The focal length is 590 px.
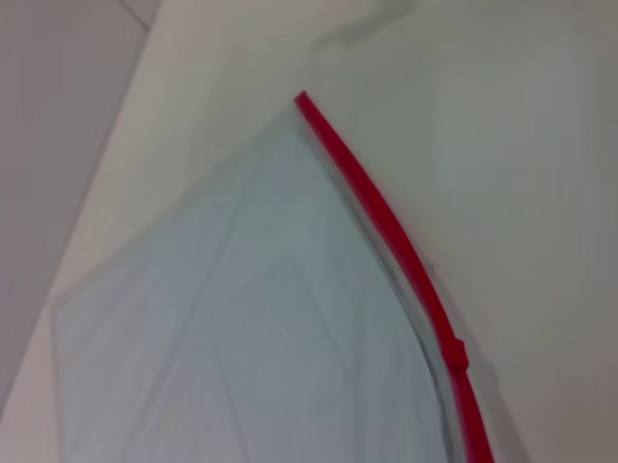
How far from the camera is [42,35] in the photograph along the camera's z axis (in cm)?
48.5

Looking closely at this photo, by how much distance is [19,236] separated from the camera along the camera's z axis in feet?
1.516

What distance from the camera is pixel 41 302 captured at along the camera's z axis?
47.5cm

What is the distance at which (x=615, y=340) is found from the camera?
20.4 cm

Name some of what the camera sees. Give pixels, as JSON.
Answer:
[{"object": "slider", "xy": [456, 356]}, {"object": "bag", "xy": [252, 319]}, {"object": "zipper", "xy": [386, 227]}]
